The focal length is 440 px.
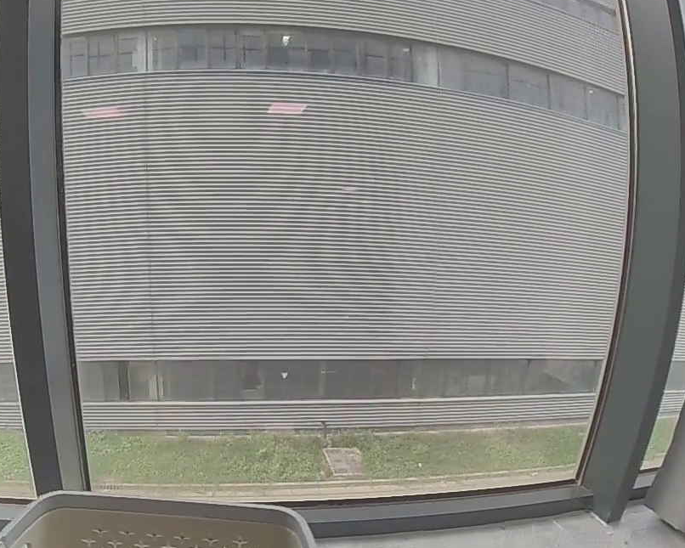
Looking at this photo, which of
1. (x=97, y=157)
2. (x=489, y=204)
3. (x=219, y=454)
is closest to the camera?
(x=97, y=157)

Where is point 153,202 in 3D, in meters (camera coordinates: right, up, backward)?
(-0.364, 0.155, -0.836)

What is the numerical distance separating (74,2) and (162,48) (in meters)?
0.21

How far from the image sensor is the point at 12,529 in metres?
0.36

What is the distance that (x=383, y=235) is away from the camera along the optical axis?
3.250ft

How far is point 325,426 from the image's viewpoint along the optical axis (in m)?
1.00

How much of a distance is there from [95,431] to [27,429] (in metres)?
0.20

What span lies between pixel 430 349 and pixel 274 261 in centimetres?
41.9

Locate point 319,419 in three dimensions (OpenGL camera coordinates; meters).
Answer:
(-0.042, -0.331, -0.993)

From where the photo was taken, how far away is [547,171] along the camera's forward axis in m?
1.11

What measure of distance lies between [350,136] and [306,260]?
27.3cm

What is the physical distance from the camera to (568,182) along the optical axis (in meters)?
1.13

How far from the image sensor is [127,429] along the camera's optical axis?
855 mm

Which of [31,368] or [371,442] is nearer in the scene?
[31,368]

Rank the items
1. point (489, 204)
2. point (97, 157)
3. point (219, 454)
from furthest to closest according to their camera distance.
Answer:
point (489, 204)
point (219, 454)
point (97, 157)

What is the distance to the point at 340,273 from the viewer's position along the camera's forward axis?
3.181ft

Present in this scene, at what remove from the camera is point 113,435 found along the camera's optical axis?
2.774ft

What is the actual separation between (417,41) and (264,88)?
356mm

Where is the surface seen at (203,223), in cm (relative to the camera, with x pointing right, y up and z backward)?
(-27.2, 10.8, -87.1)

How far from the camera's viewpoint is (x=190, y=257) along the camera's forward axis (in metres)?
0.87

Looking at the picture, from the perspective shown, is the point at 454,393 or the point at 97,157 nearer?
the point at 97,157

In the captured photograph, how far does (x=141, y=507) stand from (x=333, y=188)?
28.03 inches

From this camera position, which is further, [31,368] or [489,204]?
[489,204]
